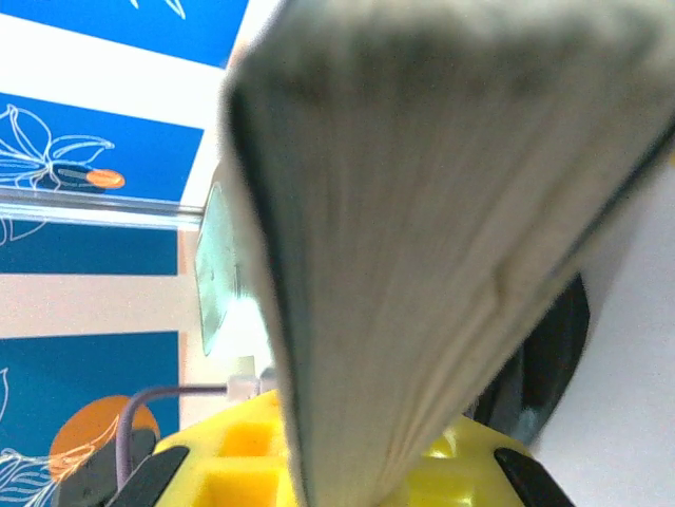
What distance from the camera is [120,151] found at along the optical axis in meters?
0.649

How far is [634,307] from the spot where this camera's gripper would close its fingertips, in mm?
197

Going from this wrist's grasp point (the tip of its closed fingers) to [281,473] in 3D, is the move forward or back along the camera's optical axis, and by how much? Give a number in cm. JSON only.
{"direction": "back", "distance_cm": 3.5}

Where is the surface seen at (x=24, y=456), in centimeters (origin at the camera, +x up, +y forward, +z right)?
(-30.2, 61.1, -46.2)

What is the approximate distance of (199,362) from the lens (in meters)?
0.769

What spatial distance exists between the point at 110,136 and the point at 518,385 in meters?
0.625

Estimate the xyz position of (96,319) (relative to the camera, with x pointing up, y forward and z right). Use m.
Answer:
(-0.115, 0.721, -0.419)

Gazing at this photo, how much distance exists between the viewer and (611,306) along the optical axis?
0.739ft

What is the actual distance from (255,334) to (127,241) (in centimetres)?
33.9

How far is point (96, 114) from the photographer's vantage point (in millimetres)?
566

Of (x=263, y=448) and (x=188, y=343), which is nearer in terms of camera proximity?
(x=263, y=448)

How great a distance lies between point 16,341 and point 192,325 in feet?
0.895

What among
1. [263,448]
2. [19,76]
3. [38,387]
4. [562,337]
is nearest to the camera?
[263,448]

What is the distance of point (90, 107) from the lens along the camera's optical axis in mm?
552

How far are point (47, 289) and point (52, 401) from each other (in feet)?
0.609

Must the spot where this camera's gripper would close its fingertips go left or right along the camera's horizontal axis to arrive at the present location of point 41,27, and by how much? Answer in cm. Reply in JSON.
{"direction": "left", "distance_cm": 31.5}

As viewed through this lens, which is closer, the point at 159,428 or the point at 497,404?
the point at 497,404

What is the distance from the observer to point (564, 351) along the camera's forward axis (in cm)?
24.3

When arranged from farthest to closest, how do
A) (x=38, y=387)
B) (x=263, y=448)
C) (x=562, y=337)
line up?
(x=38, y=387), (x=562, y=337), (x=263, y=448)

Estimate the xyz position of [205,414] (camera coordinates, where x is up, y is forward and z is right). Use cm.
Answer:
(-28.9, 74.0, -23.4)

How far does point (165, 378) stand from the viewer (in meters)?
0.735

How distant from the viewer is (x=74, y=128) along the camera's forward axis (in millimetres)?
585

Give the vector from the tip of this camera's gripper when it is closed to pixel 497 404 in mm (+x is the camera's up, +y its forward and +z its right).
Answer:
(-69, 186, 109)

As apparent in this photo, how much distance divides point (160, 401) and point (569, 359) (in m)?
0.678

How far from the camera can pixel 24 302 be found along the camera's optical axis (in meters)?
0.682

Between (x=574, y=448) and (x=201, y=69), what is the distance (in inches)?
21.13
